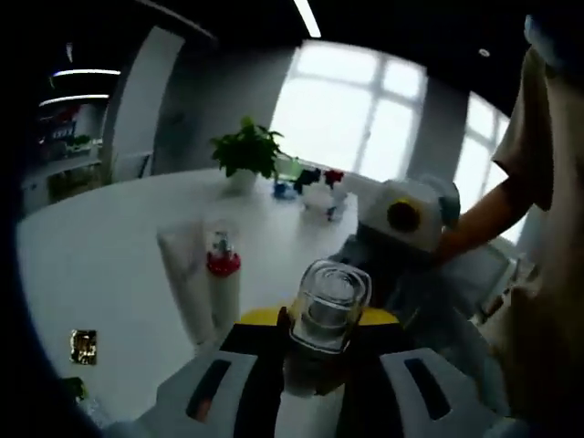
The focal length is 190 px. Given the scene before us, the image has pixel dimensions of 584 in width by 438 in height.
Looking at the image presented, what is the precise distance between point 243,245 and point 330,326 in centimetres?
43.8

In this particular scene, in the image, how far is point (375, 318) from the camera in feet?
0.29

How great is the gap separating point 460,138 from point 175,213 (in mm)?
2714

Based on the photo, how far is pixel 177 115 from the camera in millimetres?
2181

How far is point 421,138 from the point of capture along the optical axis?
1809mm

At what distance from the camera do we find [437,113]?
1.64 meters

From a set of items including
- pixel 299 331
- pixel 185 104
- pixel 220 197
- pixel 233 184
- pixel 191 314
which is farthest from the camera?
pixel 185 104

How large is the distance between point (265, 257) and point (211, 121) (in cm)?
268.1

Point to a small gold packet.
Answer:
(84, 345)

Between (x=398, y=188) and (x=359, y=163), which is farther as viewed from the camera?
(x=359, y=163)

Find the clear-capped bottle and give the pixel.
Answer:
(328, 315)

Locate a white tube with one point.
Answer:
(182, 274)

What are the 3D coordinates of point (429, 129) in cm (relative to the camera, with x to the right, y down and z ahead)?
(137.4, -111.3, 174.1)

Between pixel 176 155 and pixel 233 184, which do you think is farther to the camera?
pixel 176 155

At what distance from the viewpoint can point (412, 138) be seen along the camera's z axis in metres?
1.86

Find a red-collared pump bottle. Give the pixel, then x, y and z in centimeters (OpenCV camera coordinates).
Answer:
[222,274], at (-9.5, 5.3, 18.6)

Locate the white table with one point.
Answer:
(109, 265)

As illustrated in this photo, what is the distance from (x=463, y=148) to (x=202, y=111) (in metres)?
3.57

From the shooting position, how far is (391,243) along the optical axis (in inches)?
6.09

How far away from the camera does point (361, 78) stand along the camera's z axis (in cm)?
177.9

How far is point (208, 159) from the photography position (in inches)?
94.71

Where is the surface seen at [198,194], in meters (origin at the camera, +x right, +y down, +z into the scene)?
(-0.499, -0.132, 0.744)

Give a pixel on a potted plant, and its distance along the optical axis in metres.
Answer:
[248,151], 0.833 metres
